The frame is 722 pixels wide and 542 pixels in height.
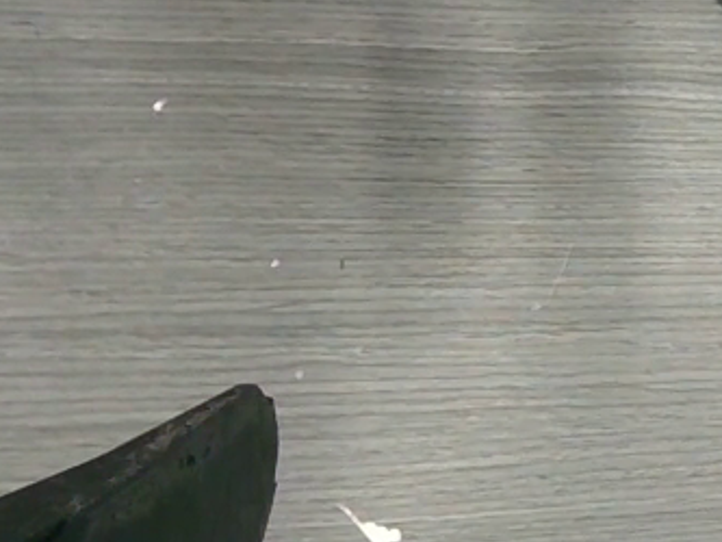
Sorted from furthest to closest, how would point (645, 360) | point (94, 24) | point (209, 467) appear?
point (645, 360) → point (94, 24) → point (209, 467)

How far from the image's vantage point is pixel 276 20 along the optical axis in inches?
8.93

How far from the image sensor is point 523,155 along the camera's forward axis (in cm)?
23.4

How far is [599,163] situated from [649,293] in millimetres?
39

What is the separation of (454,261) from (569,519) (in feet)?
0.279

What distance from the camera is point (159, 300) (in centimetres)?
24.6

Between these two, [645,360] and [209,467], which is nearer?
[209,467]

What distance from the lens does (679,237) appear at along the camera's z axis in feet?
0.785

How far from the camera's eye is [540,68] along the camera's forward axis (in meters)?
0.228

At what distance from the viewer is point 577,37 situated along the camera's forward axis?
22.5 centimetres

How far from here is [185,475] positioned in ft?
0.396

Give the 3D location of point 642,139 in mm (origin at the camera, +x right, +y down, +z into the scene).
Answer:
(72, -34, 232)

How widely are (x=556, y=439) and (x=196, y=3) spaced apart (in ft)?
0.470

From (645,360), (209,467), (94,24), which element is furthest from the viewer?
(645,360)

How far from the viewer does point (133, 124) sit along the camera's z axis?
0.234 metres

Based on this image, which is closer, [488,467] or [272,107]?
[272,107]

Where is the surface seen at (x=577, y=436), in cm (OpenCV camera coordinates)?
(6.1, 4.7, 25.6)

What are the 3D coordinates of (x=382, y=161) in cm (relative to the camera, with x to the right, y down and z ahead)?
(0.6, -2.7, 23.5)

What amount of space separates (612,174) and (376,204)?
0.061 meters

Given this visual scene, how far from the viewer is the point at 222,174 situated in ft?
0.779

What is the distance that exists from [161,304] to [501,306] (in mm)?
85

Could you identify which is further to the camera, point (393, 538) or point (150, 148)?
point (393, 538)

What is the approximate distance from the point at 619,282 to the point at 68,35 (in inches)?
5.67
